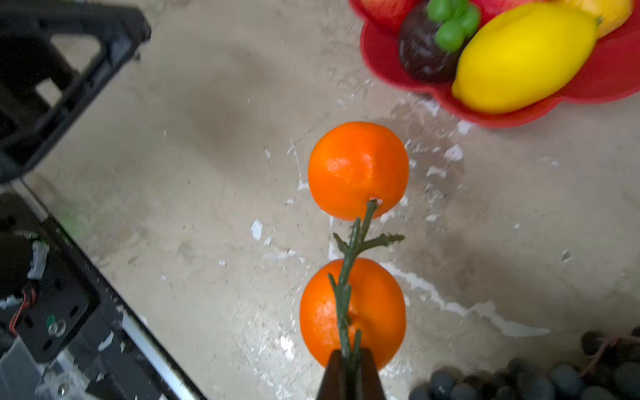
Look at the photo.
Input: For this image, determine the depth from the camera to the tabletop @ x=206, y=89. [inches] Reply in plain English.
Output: It's about 13.4 inches away.
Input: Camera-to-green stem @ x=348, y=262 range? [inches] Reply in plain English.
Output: Its depth is about 4.1 inches.
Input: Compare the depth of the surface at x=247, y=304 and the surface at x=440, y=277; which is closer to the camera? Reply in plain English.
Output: Pretty sure it's the surface at x=440, y=277.
